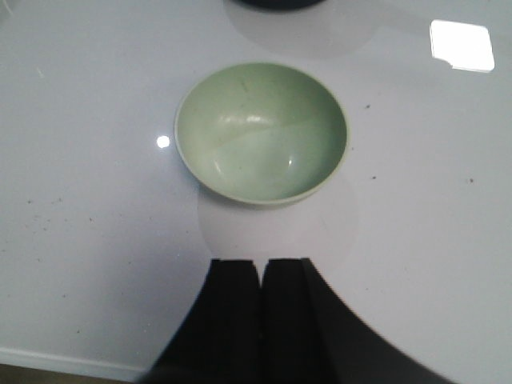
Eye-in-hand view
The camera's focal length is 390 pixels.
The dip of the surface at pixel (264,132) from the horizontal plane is 1 degree.
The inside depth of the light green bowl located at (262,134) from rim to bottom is 1.9 in.
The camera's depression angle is 64 degrees.
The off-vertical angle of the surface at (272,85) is 19 degrees.
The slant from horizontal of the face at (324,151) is 68 degrees.
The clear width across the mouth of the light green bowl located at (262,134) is 4.9 in.
